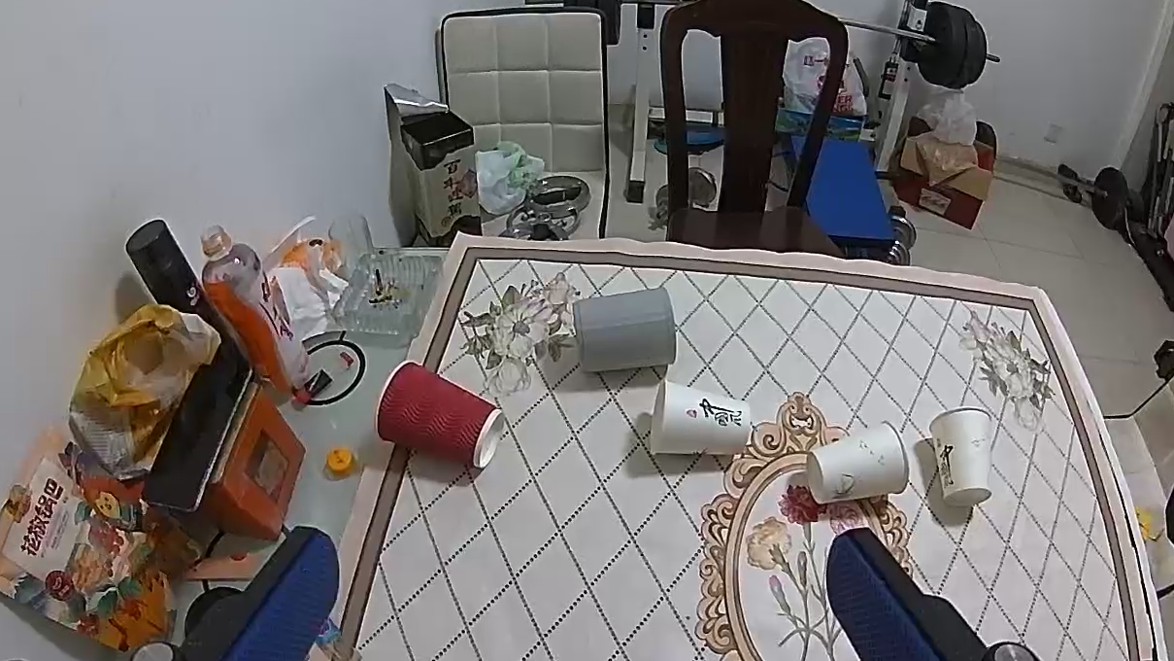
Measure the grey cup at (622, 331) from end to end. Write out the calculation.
True size ≈ 10.3 cm
Edges: (577, 338), (674, 324)
Apparent size = √((674 - 577)² + (338 - 324)²) = 98 px
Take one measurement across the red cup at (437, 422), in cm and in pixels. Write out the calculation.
True size ≈ 7.4 cm
Edges: (423, 452), (456, 385)
Apparent size = √((456 - 423)² + (452 - 385)²) = 75 px
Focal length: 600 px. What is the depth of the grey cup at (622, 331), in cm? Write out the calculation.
Distance from the camera = focal length · true size / apparent size = 600 · 10.3 / 98 = 63.1 cm
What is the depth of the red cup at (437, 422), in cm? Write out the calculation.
Distance from the camera = focal length · true size / apparent size = 600 · 7.4 / 75 = 59.2 cm
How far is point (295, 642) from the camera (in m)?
0.094
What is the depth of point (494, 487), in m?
0.585
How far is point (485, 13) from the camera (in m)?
1.272
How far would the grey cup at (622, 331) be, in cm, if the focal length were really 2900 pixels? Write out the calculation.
Distance from the camera = focal length · true size / apparent size = 2900 · 10.3 / 98 = 304.8 cm
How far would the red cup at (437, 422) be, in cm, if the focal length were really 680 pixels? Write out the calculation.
Distance from the camera = focal length · true size / apparent size = 680 · 7.4 / 75 = 67.1 cm
